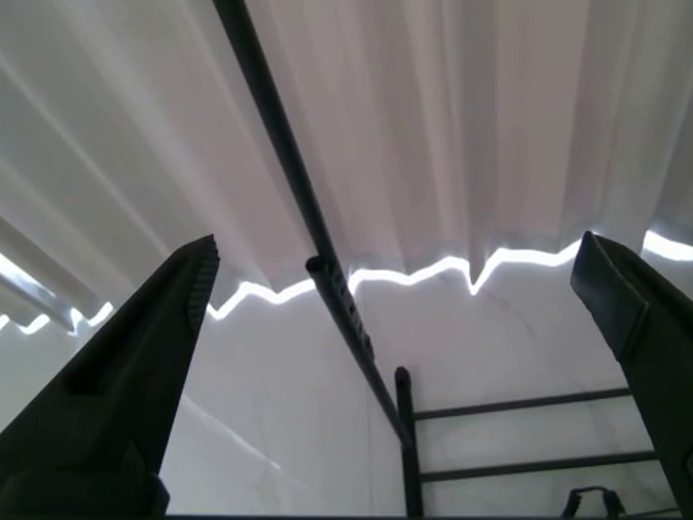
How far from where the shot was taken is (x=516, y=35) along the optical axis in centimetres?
83.9

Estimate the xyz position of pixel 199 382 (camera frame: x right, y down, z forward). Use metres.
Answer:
(-0.402, 0.336, 1.301)

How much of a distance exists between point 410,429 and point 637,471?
48.1 cm

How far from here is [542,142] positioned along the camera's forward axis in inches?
40.25

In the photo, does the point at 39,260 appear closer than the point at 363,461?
No

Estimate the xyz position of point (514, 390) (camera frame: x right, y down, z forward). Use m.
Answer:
(0.401, 0.313, 1.112)

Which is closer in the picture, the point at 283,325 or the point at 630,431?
the point at 630,431

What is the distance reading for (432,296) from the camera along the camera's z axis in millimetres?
1308

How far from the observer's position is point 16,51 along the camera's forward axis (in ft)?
2.749

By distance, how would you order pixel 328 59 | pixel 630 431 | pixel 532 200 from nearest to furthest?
pixel 328 59 → pixel 630 431 → pixel 532 200

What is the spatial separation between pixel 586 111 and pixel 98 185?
108.0 centimetres

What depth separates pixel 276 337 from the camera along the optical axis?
1339mm

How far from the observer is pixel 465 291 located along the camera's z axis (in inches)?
51.00

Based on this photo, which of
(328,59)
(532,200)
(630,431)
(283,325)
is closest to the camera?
(328,59)

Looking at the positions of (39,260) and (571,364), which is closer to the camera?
(571,364)

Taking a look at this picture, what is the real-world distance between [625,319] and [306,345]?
1.145 m

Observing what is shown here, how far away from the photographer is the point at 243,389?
4.149 ft

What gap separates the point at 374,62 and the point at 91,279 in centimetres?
100.6

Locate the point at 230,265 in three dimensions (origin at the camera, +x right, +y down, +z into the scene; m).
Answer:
(-0.328, 0.015, 1.341)

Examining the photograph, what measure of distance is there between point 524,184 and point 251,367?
2.809ft

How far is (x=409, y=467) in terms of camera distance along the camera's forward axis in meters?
1.030

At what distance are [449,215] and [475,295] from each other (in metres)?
0.247

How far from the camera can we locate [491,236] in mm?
1253
